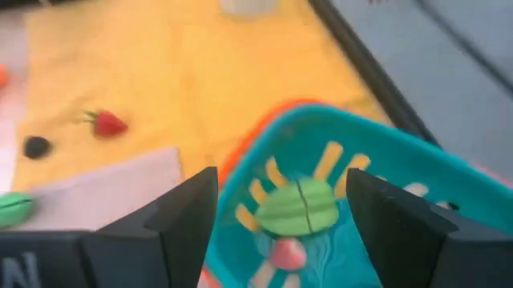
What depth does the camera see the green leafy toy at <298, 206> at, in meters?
0.243
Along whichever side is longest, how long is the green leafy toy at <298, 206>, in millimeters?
78
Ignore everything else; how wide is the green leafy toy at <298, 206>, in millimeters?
51
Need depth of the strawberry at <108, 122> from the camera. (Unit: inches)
12.2
